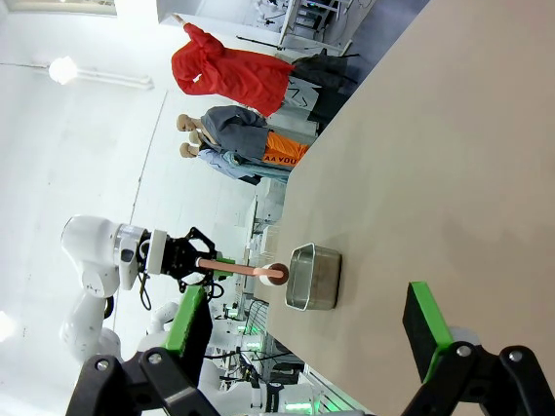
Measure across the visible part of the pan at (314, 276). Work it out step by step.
True size ≈ 11.6 cm
Opposite edges: (310, 310), (318, 245)
Size in the image = √((318 − 310)² + (310 − 245)²) = 65 px
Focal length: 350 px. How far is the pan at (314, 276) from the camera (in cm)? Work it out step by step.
Distance from the camera = focal length × true size ÷ size in the image = 350 × 11.6 ÷ 65 = 62.5 cm
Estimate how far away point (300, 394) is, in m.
0.97
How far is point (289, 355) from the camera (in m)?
2.10
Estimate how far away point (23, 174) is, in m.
3.60
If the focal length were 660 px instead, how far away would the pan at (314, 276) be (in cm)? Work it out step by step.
Distance from the camera = focal length × true size ÷ size in the image = 660 × 11.6 ÷ 65 = 117.8 cm
